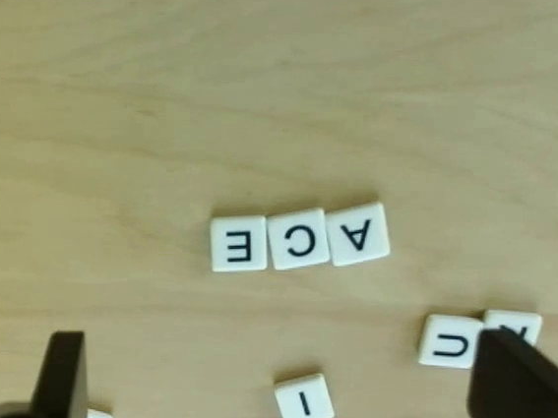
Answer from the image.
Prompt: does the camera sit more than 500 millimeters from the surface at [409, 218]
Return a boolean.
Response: false

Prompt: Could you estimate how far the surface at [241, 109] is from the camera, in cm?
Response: approximately 23.4 centimeters

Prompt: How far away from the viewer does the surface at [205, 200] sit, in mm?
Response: approximately 243 millimeters

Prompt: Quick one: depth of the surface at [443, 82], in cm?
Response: approximately 23.7 centimeters

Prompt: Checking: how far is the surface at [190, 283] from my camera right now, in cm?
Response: approximately 25.4 centimeters

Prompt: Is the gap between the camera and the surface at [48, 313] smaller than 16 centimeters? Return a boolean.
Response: false

